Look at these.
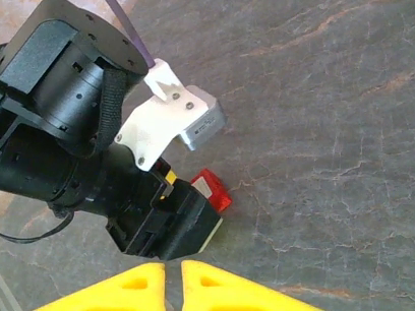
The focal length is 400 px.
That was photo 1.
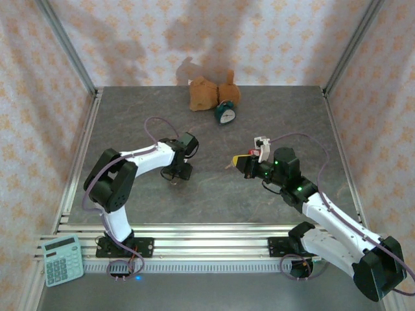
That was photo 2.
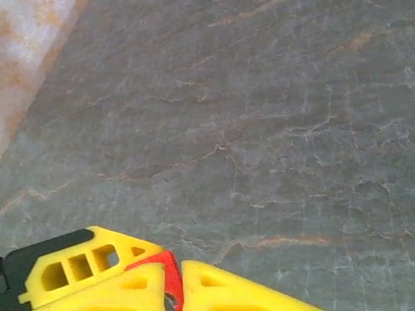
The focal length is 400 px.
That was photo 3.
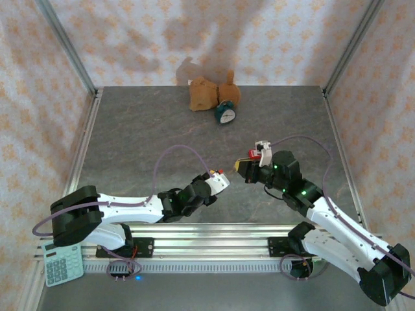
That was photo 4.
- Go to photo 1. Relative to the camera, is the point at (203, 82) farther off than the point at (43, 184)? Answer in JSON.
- {"estimate": true}
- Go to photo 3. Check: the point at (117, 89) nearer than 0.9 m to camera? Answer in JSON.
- {"estimate": true}
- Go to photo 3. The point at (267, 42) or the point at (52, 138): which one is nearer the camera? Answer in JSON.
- {"estimate": "point at (267, 42)"}
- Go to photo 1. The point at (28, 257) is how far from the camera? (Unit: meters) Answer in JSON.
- {"estimate_m": 0.54}
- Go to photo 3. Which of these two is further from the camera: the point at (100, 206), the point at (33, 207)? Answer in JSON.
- {"estimate": "point at (33, 207)"}
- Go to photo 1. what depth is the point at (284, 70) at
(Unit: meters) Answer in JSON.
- {"estimate_m": 0.40}
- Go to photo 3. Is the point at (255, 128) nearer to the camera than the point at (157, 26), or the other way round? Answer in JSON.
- {"estimate": "point at (255, 128)"}
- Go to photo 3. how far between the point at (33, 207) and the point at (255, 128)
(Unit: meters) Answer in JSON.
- {"estimate_m": 0.34}
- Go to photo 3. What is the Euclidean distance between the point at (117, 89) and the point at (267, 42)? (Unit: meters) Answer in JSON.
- {"estimate_m": 0.22}
